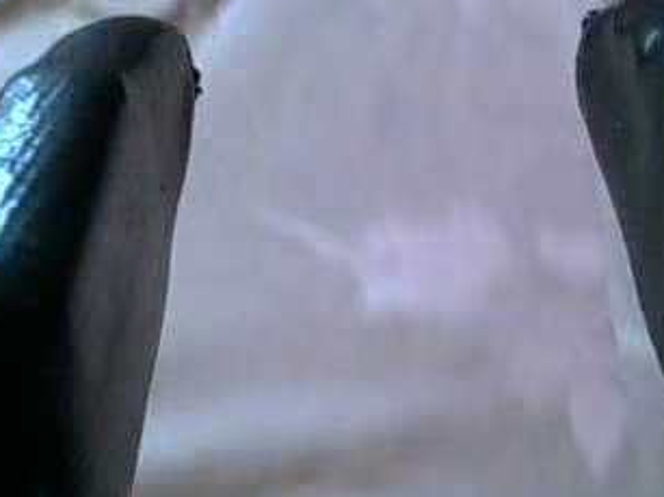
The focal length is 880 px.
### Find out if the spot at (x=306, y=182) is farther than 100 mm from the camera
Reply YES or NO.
YES

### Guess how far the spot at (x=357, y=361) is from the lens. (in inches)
11.3 in

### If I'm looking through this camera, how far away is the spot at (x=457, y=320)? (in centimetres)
29.0 cm

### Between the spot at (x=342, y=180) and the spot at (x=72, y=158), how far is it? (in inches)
10.8 in

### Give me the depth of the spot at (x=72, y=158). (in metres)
0.065 m

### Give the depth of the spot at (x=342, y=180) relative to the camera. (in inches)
13.3 in

